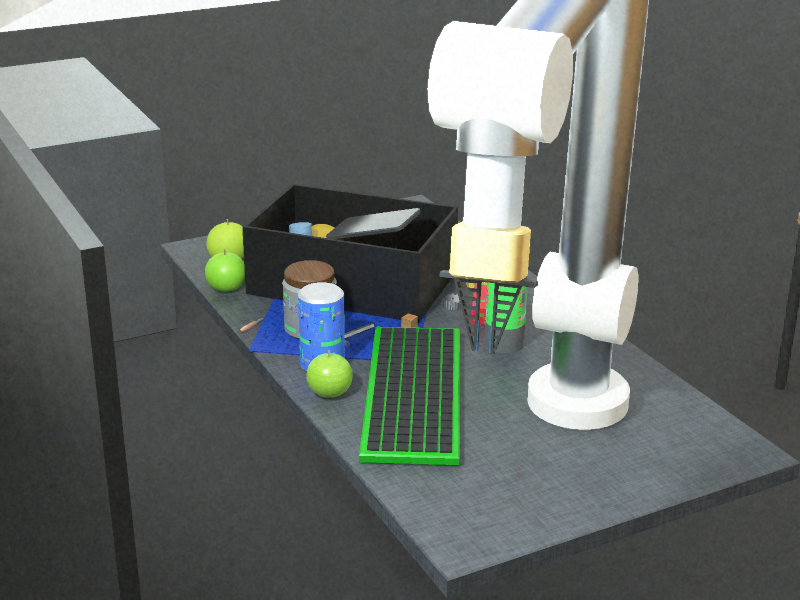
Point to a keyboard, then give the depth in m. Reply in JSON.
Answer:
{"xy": [413, 397], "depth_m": 1.809}

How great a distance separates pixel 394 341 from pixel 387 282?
12.0 centimetres

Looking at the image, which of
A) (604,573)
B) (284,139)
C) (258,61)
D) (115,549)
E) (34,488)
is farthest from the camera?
(258,61)

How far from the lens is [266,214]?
214.4 centimetres

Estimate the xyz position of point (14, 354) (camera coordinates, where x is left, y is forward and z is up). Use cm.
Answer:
(46.8, 157.4, -6.6)

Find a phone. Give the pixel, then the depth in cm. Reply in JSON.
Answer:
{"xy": [374, 224], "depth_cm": 209.4}

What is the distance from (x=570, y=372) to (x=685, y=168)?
2916 mm

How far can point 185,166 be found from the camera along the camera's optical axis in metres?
4.507

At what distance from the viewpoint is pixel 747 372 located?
3.238 meters

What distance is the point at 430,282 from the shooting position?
2.067 m

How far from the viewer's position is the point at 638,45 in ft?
5.212

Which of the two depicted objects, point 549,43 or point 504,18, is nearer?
point 549,43

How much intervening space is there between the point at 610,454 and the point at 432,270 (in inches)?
19.30

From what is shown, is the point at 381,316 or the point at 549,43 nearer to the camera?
the point at 549,43

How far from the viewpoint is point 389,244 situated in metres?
2.223

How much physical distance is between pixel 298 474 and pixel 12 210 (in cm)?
154.4

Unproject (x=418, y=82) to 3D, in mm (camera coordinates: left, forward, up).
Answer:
(-77, 5400, 907)

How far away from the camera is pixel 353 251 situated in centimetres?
202.4

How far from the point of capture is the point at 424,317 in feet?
6.747
